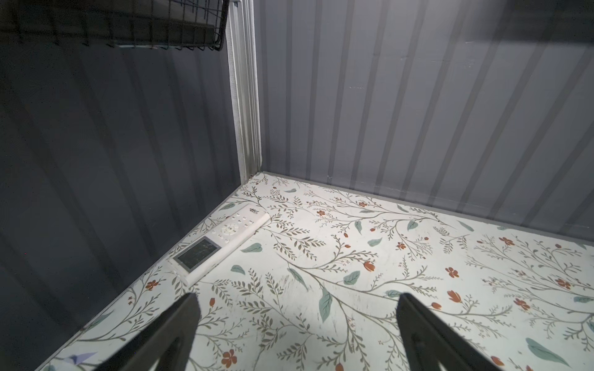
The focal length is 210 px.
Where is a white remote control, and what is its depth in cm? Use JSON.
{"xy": [201, 257], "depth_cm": 28.2}
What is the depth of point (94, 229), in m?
0.258
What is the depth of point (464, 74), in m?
0.348
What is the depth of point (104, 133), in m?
0.251
